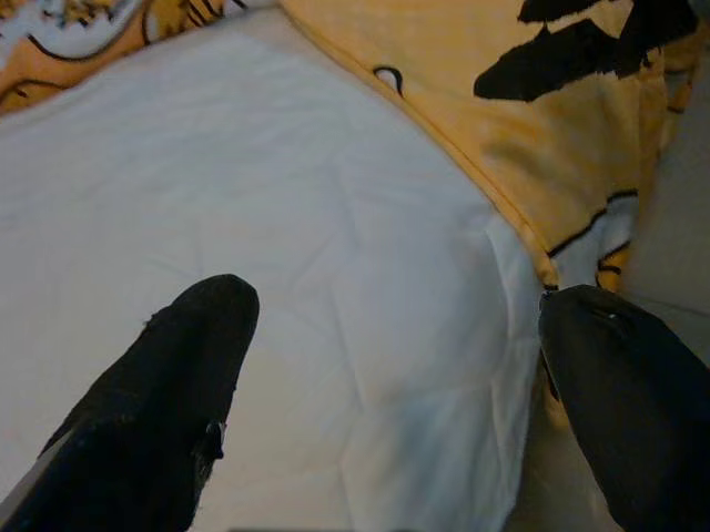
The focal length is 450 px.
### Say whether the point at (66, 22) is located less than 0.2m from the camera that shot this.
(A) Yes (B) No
(B) No

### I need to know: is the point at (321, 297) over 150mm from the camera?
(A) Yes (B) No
(A) Yes

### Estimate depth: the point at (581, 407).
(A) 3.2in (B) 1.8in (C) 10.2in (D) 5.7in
(A) 3.2in

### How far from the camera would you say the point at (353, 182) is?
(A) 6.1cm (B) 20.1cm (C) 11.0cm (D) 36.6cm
(D) 36.6cm

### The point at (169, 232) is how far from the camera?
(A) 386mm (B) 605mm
(A) 386mm

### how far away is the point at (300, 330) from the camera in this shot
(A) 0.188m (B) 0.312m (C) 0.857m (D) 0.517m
(B) 0.312m

